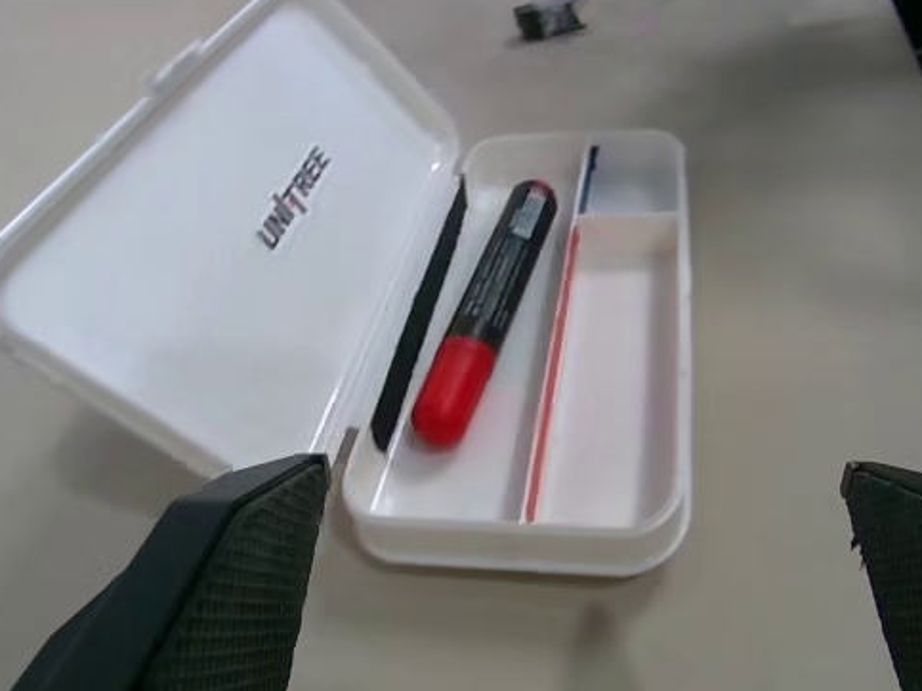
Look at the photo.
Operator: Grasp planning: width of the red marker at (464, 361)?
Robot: Something like 17 millimeters.
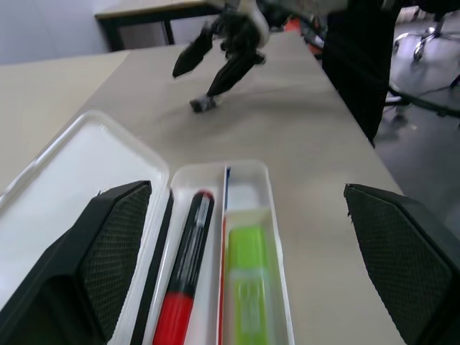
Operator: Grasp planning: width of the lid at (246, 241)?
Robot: Something like 27 millimeters.
